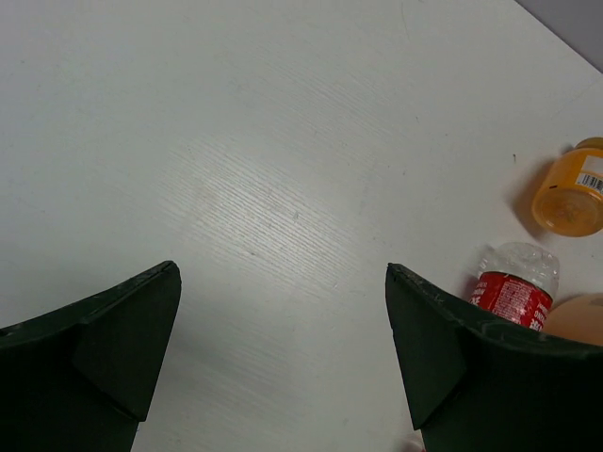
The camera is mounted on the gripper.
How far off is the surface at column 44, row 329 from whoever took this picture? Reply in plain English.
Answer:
Roughly 0.080 m.
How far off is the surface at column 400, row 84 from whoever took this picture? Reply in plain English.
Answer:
Roughly 0.373 m.
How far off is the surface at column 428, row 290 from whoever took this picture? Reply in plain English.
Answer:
Roughly 0.110 m.
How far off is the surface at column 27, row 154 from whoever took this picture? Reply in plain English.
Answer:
Roughly 0.283 m.
